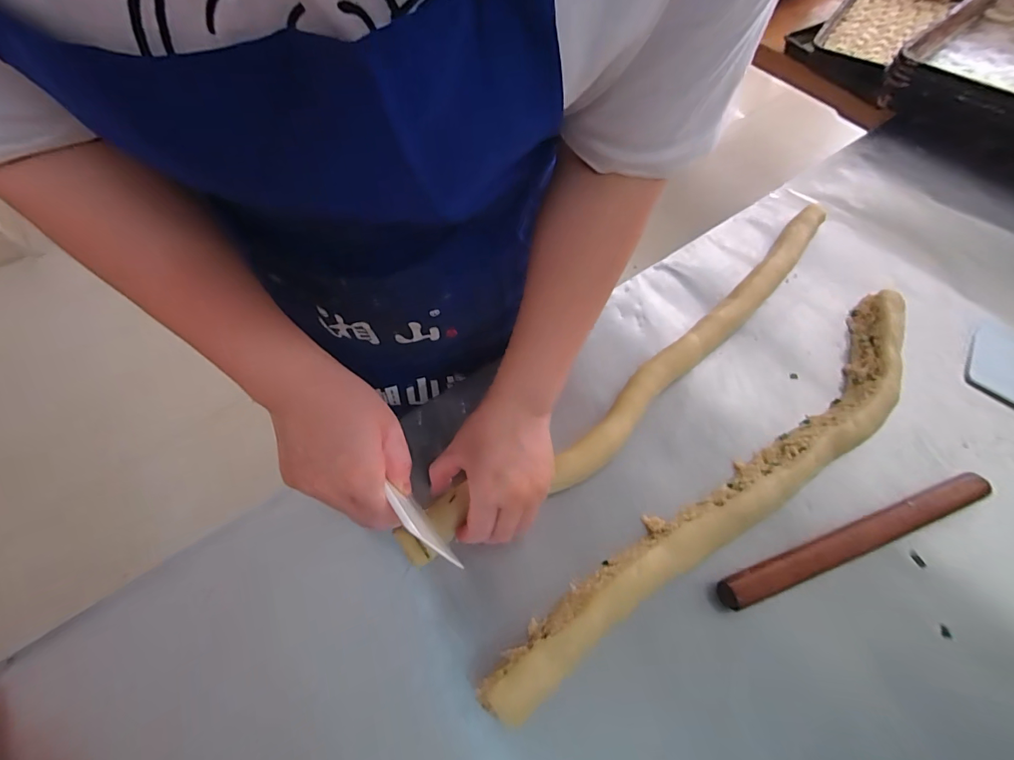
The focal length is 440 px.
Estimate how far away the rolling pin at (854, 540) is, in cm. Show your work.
Edges: (718, 600), (988, 482)
Actual size ≈ 26.8 cm
Size in the image = √((988 - 718)² + (600 - 482)²) = 295 px
Depth = focal length · actual size / size in the image = 440 · 26.8 / 295 = 40.0 cm
